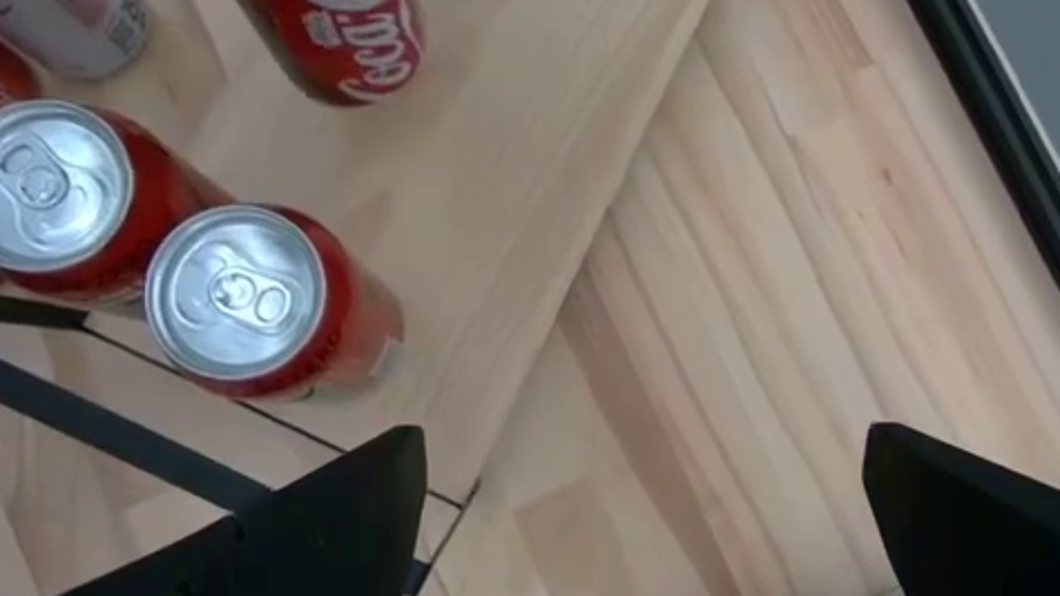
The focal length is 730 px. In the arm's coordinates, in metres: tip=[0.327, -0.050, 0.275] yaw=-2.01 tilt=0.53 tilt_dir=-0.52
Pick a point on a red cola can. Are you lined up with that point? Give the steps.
Red cola can: at (68, 190)
Spot straight below the gripper: (581, 451)
Offset right in the picture ≈ -0.167 m
Offset up in the picture ≈ 0.077 m
Picture right, in the arm's axes = (cos(yaw), sin(yaw)) = (cos(-2.01), sin(-2.01)) = (-0.425, -0.905)
Picture up, in the arm's axes = (-sin(yaw), cos(yaw)) = (0.905, -0.425)
Move = offset right · picture right + offset up · picture up = -0.167 · (-0.425, -0.905) + 0.077 · (0.905, -0.425) = (0.141, 0.118) m
Goal = tip + move = (0.327, -0.050) + (0.141, 0.118) = (0.468, 0.068) m
Distance to move = √(0.141² + 0.118²) = 0.184 m
Lined up (within 0.02 m)? 0.184 ≥ 0.02, so no
